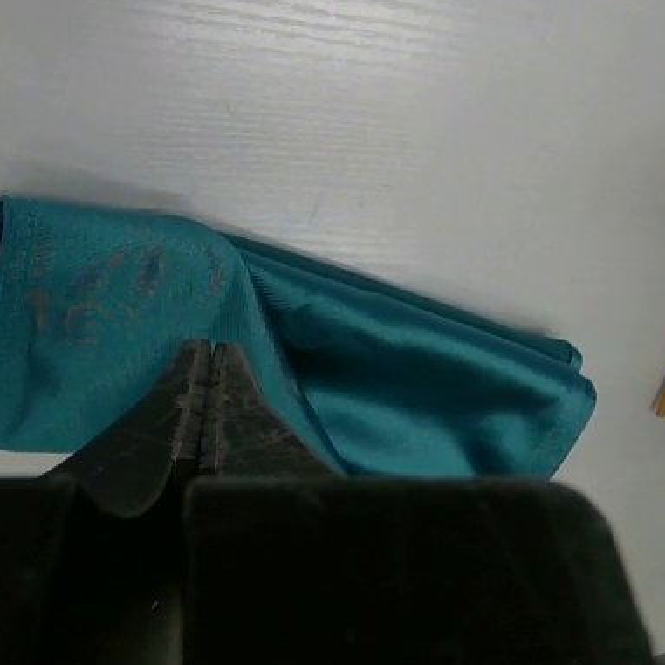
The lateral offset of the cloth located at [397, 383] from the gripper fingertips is 0.065 m right.
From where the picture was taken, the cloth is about 0.257 m away.
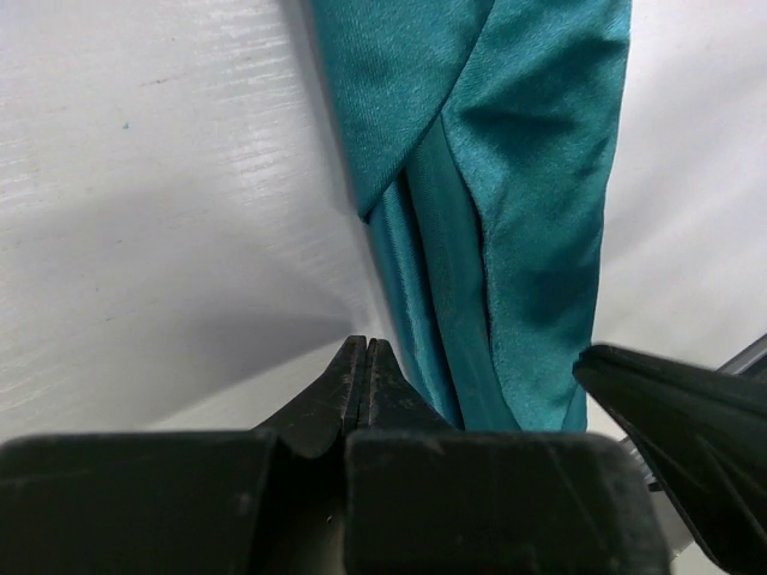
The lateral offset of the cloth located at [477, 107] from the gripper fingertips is 0.030 m right.
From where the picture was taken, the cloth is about 0.125 m away.
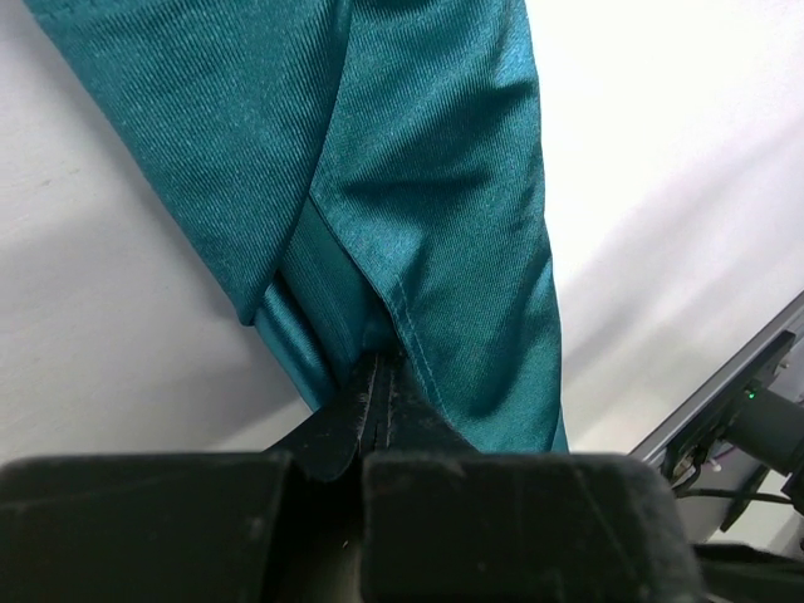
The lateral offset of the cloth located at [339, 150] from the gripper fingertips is 0.009 m left.
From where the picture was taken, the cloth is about 0.109 m away.
